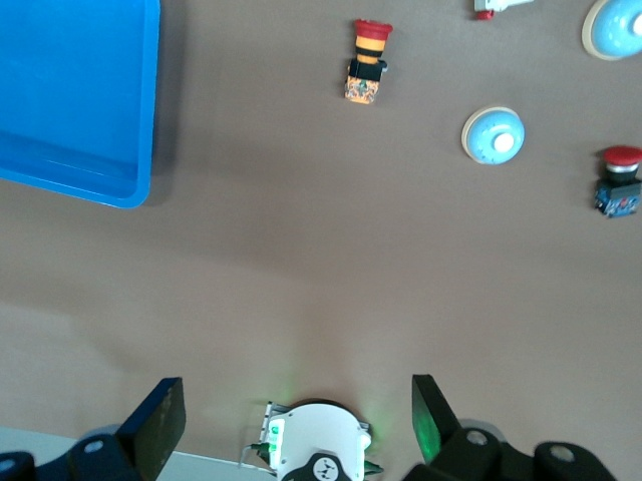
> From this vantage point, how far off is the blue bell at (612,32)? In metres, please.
0.370
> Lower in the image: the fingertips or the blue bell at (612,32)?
the fingertips
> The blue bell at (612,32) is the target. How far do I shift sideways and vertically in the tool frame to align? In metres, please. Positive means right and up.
+0.291, +0.236
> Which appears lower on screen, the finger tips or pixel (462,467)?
pixel (462,467)
